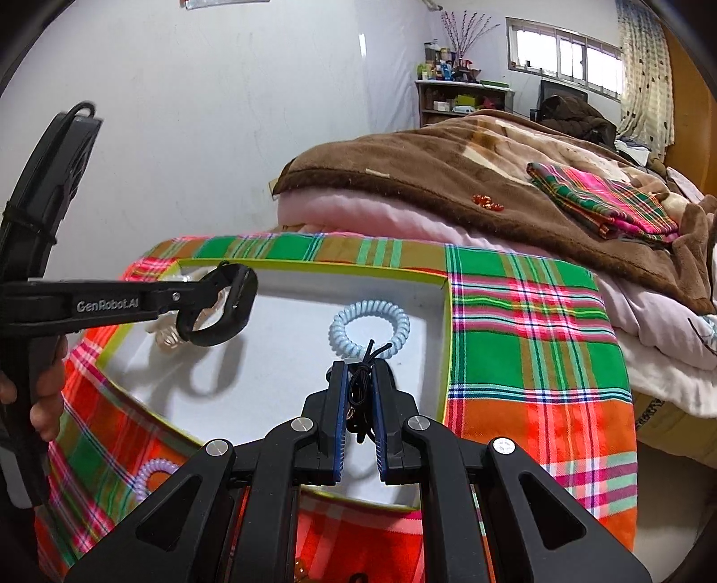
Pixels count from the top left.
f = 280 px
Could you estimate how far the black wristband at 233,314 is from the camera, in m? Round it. 0.14
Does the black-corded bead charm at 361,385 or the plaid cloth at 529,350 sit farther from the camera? plaid cloth
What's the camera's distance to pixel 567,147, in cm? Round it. 62
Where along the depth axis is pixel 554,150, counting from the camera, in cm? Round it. 63
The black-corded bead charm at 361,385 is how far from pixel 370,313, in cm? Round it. 10
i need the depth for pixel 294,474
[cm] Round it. 6
